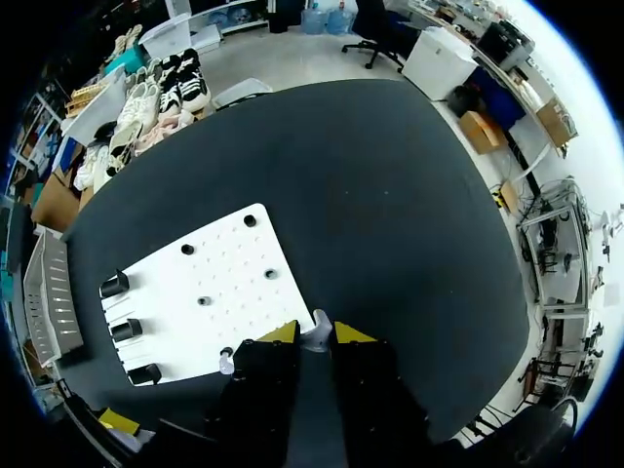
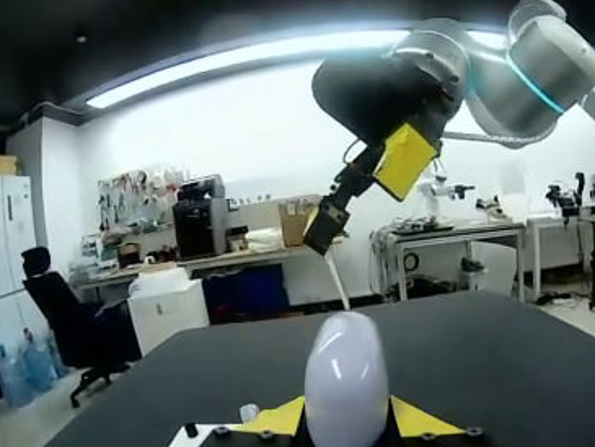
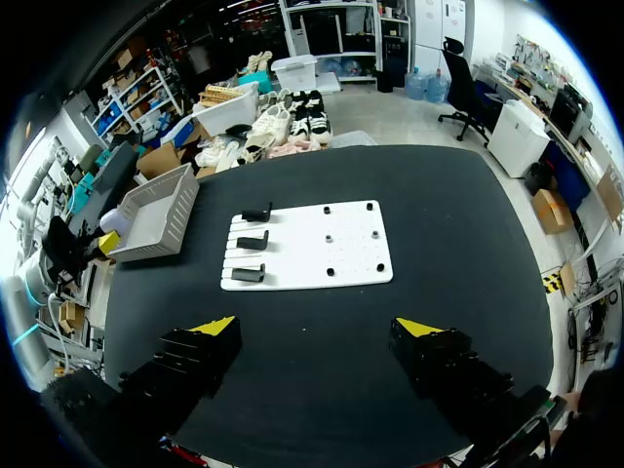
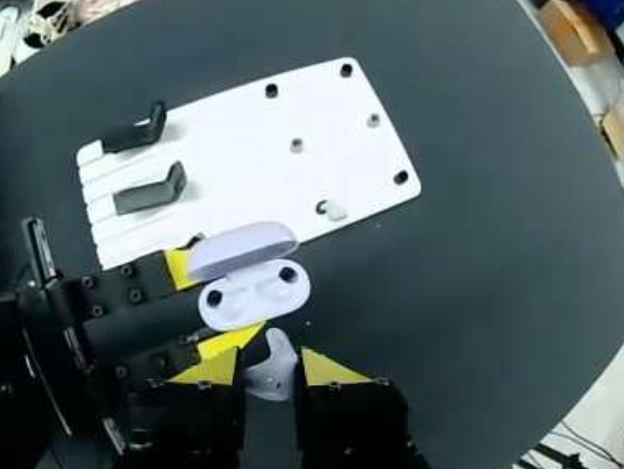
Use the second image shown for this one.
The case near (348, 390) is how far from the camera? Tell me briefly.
About 8.6 cm from the camera.
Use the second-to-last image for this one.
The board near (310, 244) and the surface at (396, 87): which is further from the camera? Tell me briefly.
It would be the surface at (396, 87).
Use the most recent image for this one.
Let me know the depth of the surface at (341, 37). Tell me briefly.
That's 34.0 cm.
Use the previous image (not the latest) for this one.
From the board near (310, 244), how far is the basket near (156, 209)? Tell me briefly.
53.0 cm
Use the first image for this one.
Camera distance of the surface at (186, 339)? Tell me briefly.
That's 18.4 cm.
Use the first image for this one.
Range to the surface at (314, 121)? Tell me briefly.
The camera is 26.0 cm from the surface at (314, 121).
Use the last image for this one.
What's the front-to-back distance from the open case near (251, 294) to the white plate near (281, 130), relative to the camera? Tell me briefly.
Roughly 15.7 cm farther from the camera.
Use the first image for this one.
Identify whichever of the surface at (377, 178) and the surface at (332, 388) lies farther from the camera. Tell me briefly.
The surface at (377, 178), by depth.
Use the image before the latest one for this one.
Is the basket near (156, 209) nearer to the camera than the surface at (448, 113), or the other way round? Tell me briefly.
Closer: the basket near (156, 209)
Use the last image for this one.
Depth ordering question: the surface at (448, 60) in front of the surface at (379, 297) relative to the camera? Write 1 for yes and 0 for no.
0
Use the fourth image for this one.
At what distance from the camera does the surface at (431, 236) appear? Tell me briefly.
31.9 cm, roughly.
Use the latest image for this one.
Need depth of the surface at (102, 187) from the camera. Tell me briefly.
The camera is 27.2 cm from the surface at (102, 187).
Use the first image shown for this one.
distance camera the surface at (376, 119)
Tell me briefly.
27.4 cm from the camera.
